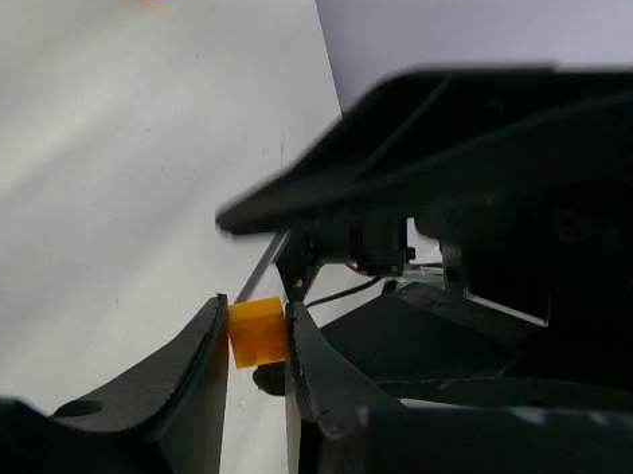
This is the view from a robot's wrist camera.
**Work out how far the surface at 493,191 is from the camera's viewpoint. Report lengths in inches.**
about 4.9 inches

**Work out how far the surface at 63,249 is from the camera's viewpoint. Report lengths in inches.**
about 12.9 inches

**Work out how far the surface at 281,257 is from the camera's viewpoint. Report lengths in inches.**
about 23.9 inches

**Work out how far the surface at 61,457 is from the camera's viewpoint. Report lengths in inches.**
about 1.2 inches

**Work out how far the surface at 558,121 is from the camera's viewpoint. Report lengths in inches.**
about 4.6 inches

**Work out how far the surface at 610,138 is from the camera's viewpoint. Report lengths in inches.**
about 4.5 inches

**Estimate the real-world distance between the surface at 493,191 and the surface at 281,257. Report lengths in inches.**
about 19.3 inches

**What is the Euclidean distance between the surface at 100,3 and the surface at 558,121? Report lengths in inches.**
about 13.7 inches

